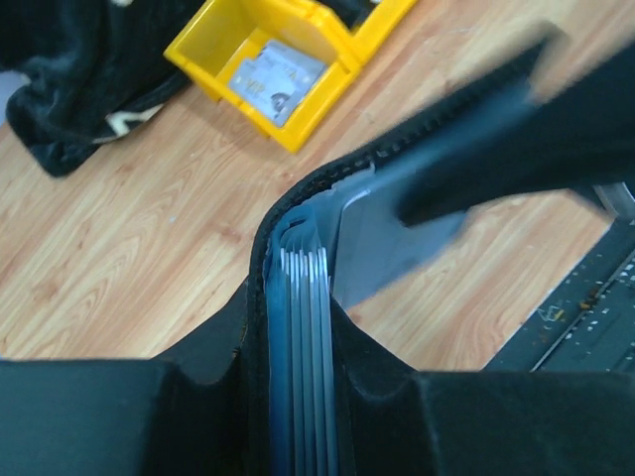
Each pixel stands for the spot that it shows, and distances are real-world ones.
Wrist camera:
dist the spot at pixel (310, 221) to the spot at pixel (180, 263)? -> 42.8 cm.
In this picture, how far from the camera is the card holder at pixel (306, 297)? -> 8.8 cm.
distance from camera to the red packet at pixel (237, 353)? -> The camera can't see the red packet from here.
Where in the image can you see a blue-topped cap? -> I don't see any blue-topped cap in this image.
